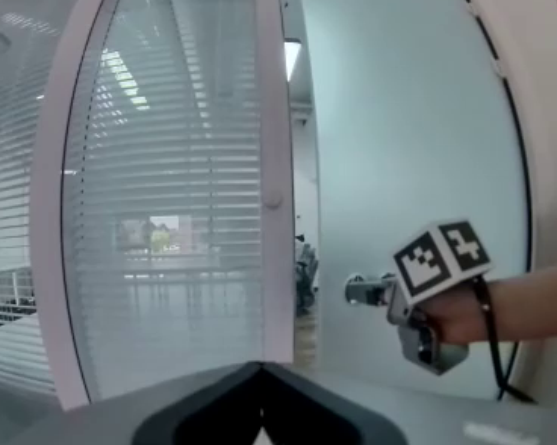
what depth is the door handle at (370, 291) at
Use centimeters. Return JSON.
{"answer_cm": 29.1}

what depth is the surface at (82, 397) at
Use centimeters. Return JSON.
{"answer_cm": 27.5}

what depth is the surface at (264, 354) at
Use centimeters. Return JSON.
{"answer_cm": 36.9}

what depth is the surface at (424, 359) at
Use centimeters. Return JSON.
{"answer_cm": 22.4}

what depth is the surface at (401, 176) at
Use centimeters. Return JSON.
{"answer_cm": 45.6}

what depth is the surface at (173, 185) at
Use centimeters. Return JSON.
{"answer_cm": 36.3}

